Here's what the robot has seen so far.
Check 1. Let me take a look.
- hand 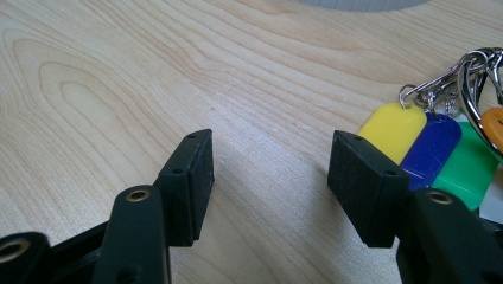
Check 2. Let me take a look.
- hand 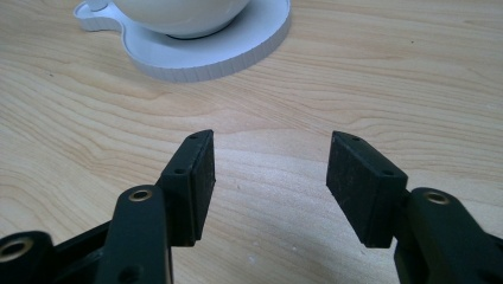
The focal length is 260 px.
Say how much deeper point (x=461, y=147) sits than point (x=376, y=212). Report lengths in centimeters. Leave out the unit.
7.7

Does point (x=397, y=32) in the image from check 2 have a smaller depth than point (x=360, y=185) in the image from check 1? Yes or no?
no

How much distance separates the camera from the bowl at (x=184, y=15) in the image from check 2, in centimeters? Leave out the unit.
18.7

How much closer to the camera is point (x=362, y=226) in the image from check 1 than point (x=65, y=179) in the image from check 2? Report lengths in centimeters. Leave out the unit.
10.4

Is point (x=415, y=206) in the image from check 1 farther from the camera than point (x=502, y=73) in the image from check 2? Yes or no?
no

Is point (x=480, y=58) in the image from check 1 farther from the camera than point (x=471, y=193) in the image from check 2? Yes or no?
no

